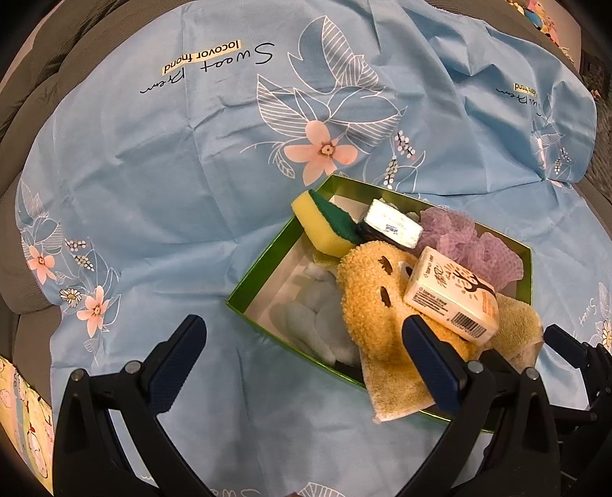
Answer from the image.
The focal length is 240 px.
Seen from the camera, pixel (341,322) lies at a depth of 16.6 cm.
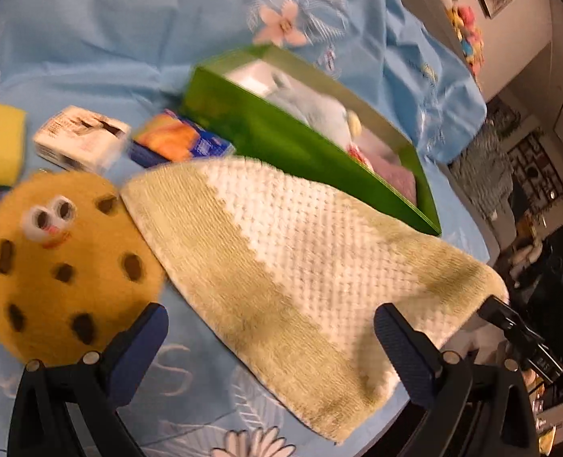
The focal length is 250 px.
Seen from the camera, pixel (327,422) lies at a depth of 12.1 cm.
